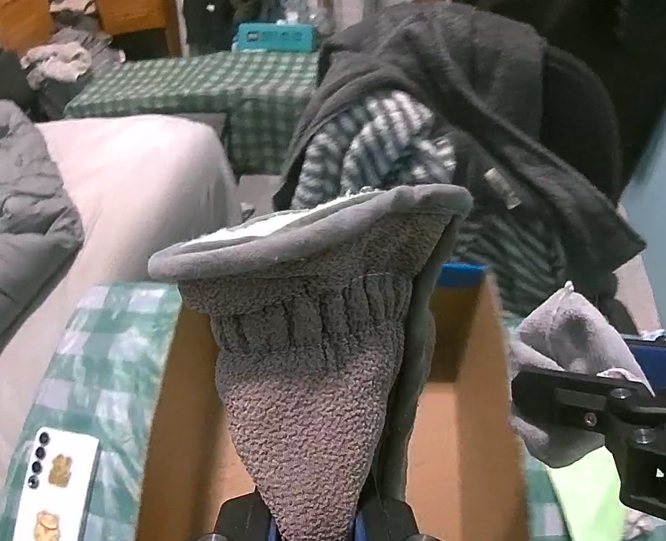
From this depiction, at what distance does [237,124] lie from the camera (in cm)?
148.3

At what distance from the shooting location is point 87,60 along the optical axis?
1.530 metres

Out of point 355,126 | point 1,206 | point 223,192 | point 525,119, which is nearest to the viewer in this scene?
point 355,126

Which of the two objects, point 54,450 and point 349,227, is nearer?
point 349,227

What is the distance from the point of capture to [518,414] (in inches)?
5.60

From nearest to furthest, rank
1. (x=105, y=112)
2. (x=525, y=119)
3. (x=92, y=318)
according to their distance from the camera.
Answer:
1. (x=92, y=318)
2. (x=525, y=119)
3. (x=105, y=112)

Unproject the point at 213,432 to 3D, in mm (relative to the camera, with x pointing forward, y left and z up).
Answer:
(329, 100, -133)

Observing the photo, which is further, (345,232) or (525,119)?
(525,119)

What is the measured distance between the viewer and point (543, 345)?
0.143 metres

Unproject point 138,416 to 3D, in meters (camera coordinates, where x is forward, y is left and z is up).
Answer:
(0.336, 0.174, -0.125)

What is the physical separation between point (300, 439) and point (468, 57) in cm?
54.7

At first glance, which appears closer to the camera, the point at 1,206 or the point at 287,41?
the point at 1,206

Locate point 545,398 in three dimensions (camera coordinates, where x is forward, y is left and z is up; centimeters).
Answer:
(13.2, -7.5, -4.2)

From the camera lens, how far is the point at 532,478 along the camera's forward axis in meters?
0.313

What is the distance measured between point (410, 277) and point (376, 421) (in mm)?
36

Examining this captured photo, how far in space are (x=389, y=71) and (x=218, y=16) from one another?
1758mm

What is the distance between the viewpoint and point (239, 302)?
0.088m

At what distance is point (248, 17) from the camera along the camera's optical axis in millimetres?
1753

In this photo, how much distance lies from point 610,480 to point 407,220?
1.113 feet

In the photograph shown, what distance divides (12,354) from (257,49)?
5.475 feet

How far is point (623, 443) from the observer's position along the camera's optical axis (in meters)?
0.082

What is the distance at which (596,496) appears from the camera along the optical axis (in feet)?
0.899

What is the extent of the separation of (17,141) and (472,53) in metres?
1.140
